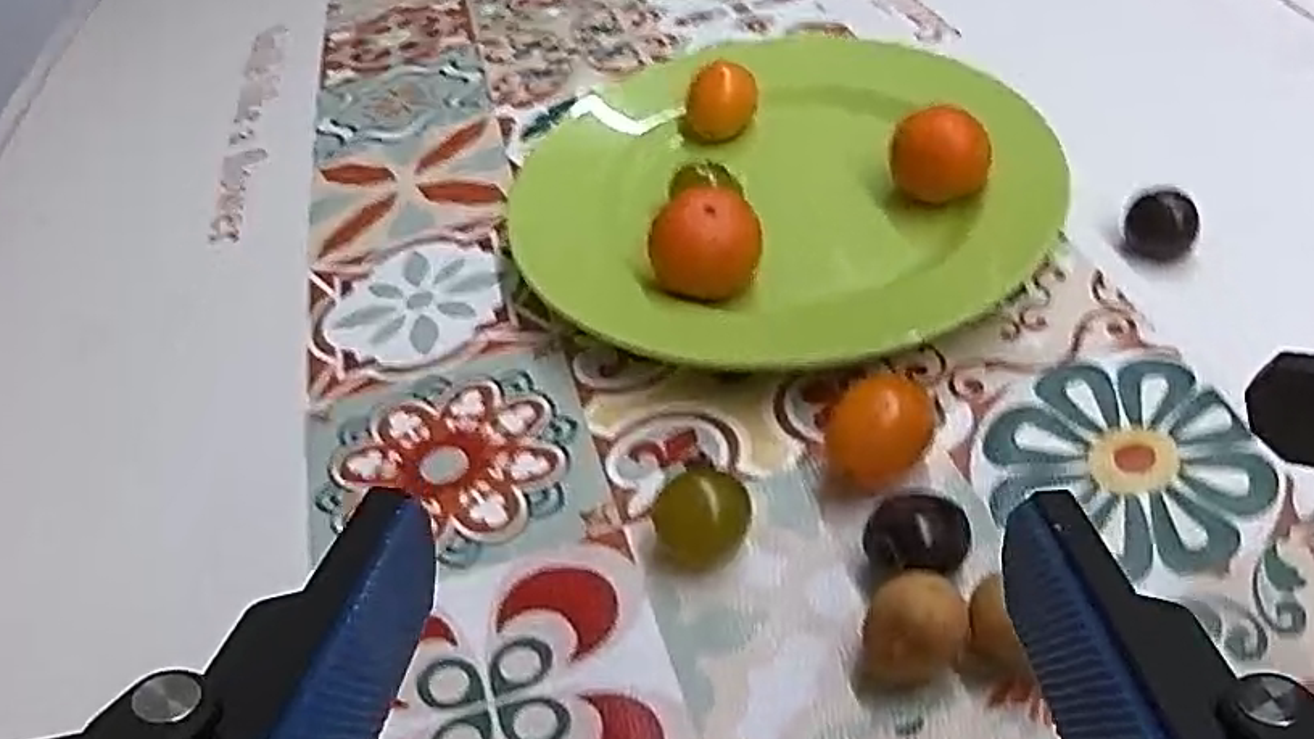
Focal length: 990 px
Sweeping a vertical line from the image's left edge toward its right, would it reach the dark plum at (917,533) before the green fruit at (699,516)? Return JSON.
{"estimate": "no"}
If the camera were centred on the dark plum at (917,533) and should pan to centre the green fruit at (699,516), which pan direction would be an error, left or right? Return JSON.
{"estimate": "right"}
